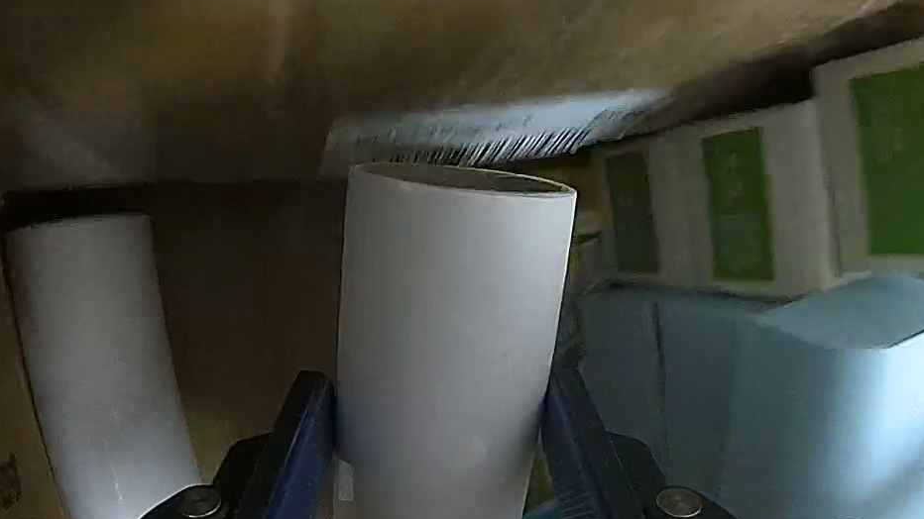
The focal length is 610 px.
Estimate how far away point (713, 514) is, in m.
0.07
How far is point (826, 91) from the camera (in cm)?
10.1
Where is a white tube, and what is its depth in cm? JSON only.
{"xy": [450, 395], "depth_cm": 9.9}
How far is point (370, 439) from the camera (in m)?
0.10
